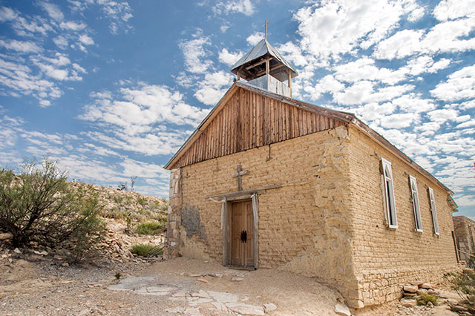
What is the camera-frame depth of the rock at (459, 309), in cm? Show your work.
Edges: (451, 307), (467, 310)
Actual span parallel to the image plane ≈ 39.1 cm
Span in the image = √((467 - 451)² + (310 - 307)²) = 16 px
Focal length ≈ 300 px
Depth = focal length · actual span / span in the image = 300 · 39.1 / 16 = 733.1 cm
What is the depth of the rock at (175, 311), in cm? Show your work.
Edges: (165, 309), (184, 310)
Actual span parallel to the image plane ≈ 32.6 cm
Span in the image = √((184 - 165)² + (310 - 309)²) = 19 px
Depth = focal length · actual span / span in the image = 300 · 32.6 / 19 = 514.7 cm
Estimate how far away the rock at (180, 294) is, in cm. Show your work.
Edges: (171, 294), (187, 294)
Actual span parallel to the image plane ≈ 33.3 cm
Span in the image = 187 - 171 = 16 px
Depth = focal length · actual span / span in the image = 300 · 33.3 / 16 = 624.4 cm
